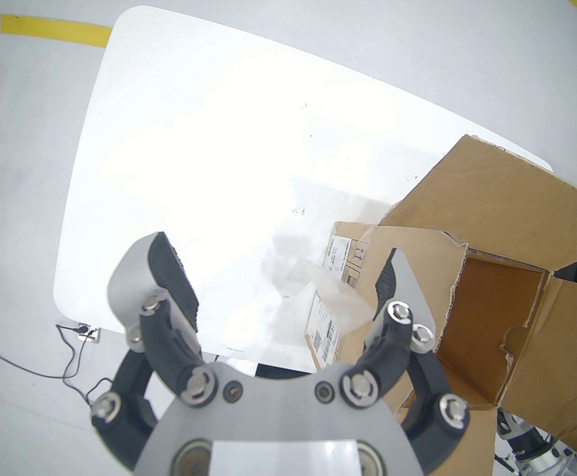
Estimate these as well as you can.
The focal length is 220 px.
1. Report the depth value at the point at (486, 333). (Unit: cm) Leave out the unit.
35.6
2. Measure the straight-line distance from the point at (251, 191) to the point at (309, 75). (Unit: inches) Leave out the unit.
9.2
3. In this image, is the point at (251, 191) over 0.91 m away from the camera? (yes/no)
no
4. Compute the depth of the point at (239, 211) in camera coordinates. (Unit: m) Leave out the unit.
0.394
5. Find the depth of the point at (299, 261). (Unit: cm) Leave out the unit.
41.5
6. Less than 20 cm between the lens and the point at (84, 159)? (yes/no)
no
